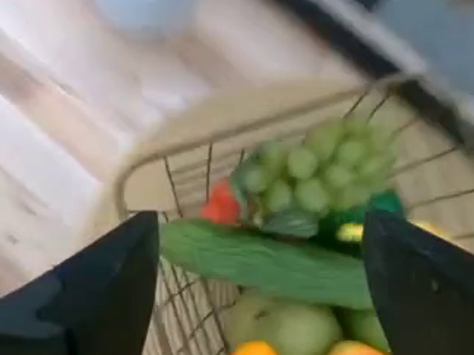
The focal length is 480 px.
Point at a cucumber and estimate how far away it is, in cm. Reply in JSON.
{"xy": [305, 273], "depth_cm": 29.7}
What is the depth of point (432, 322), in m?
0.077
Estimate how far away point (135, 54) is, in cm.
41.9
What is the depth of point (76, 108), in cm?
40.4
